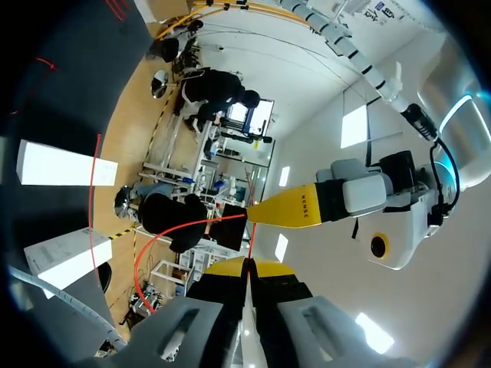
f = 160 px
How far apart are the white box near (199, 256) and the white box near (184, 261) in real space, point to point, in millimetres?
522
